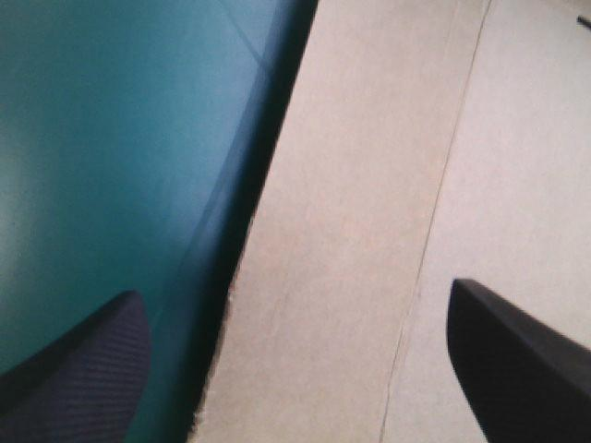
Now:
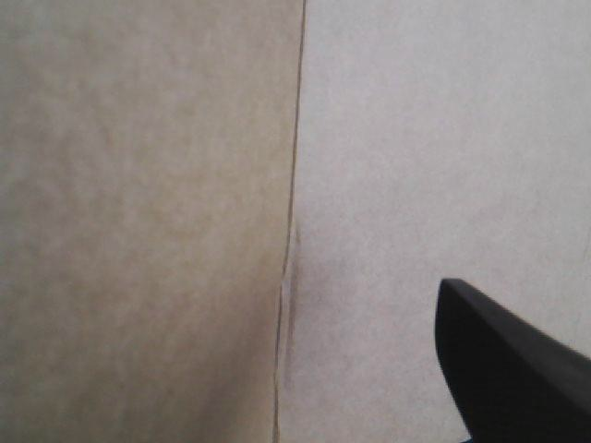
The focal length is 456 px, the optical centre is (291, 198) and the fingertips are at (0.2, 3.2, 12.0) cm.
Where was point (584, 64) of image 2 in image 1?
out of view
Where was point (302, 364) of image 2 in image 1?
[408, 386]
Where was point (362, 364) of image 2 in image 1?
[450, 405]
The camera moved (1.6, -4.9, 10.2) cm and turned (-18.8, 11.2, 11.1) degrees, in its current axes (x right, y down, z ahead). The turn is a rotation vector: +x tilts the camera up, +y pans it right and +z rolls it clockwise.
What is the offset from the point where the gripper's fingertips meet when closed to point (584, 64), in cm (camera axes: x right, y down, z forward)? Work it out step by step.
In image 1: out of view, so can't triangulate
Depth by eye ≈ 19.6 cm
Right of the camera ≈ 12.4 cm
Down from the camera ≈ -5.7 cm
From the fingertips = (right, down, depth) − fingertips = (12.4, -5.7, 19.6) − (0.2, 3.2, 12.0) = (12.2, -8.9, 7.6) cm
Between the fingers? no
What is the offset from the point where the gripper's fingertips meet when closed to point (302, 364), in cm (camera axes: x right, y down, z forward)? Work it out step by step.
In image 1: (408, 386)
Lens distortion: small
With the camera's turn undone = (408, 386) rotated by (18.8, -11.2, -11.1) degrees = (328, 209)
Disparity in y = 209 − 364 = -155 px
Pixels from centre = 209 − 198 = 11 px
Depth = (focal length × move down − pixels from centre × move ahead) / disparity = (456 × (-4.9) − 11 × 10.2) / (-155) = (-2234.4 − 112.2) / (-155) = -2346.6 / (-155) = 15.1 cm
Right of the camera = (x − centre x) × depth / focal length = (302 − 291) × 15.1 / 456 = 0.4 cm
Down from the camera = (y − centre y) × depth / focal length = (364 − 198) × 15.1 / 456 = 5.5 cm
From the fingertips = (right, down, depth) − fingertips = (0.4, 5.5, 15.1) − (0.2, 3.2, 12.0) = (0.2, 2.3, 3.1) cm
Between the fingers? no
